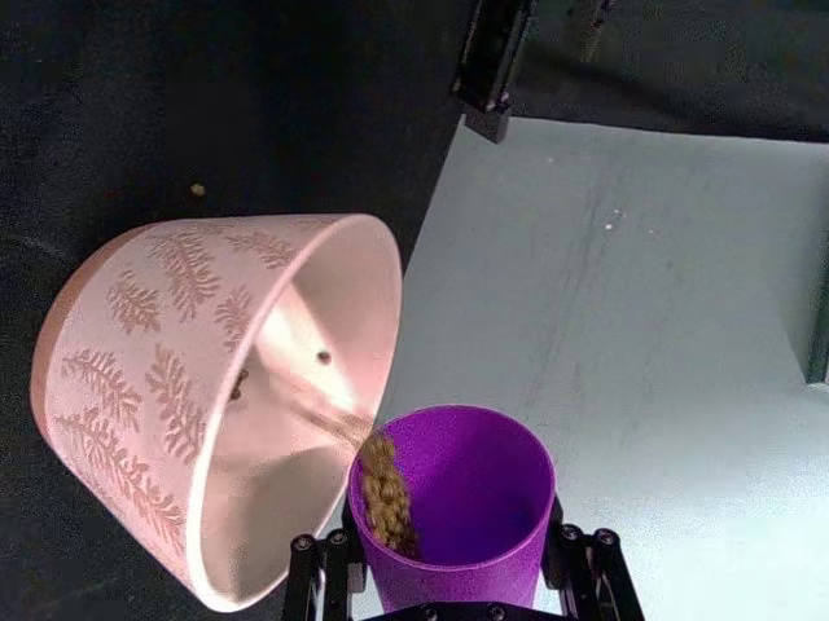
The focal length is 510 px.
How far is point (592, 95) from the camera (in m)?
0.709
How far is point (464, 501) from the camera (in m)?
0.165
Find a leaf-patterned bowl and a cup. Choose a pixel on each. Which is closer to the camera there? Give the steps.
Leaf-patterned bowl: pixel (157, 390), depth ≈ 12.2 cm
Cup: pixel (473, 497), depth ≈ 16.4 cm
Comparison: 12.2 < 16.4
Closer: leaf-patterned bowl
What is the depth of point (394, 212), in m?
0.413
